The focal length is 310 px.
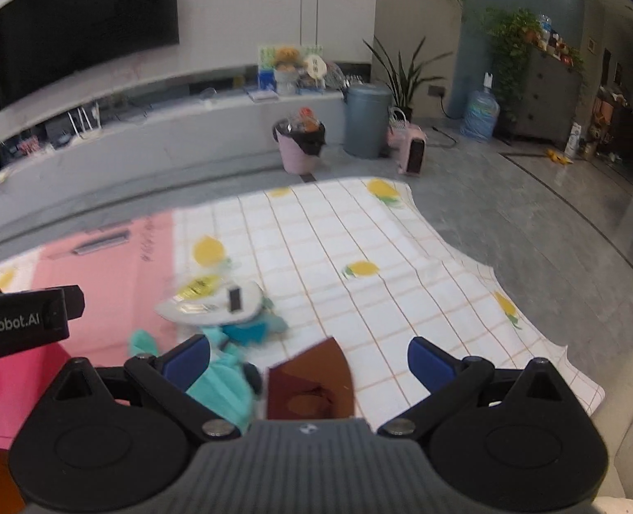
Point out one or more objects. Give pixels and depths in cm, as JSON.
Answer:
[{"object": "teal toy", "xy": [224, 383], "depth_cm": 25.4}]

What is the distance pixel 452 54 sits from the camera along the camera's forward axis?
1.735 meters

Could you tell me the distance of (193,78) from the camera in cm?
141.3

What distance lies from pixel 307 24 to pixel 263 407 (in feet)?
6.054

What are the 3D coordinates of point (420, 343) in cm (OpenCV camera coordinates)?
(4.6, 3.8, 12.8)

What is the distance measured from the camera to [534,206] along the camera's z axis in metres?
1.362

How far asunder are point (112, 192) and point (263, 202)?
50.90 inches

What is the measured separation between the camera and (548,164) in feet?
6.281

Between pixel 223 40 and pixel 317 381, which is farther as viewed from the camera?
pixel 223 40

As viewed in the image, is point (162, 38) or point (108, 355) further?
point (162, 38)

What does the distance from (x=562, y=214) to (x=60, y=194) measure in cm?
283.3

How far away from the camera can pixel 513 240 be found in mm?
1134

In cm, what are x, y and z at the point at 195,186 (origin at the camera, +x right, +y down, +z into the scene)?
(-55.8, -32.9, 133.4)

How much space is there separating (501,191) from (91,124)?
228.4 centimetres

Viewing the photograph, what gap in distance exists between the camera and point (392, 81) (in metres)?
1.638

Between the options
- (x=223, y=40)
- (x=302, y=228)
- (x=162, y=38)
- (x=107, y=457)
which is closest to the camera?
(x=107, y=457)

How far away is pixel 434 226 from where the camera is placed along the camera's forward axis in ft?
3.836

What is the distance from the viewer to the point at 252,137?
1518 millimetres
